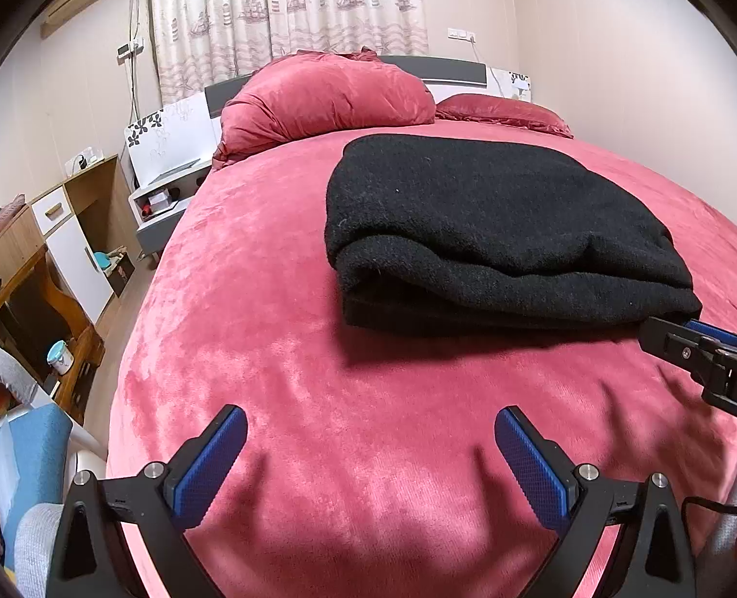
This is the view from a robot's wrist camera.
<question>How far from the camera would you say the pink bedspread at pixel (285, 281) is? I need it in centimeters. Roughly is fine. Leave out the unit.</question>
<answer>26</answer>
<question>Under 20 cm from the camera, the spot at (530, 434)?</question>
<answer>Yes</answer>
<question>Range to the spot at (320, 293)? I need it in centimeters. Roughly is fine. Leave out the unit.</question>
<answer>24</answer>
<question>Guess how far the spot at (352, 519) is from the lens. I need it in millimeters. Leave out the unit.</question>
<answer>112</answer>
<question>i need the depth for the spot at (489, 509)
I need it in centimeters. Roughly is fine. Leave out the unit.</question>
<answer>11</answer>
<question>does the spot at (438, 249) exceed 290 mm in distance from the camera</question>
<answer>No</answer>
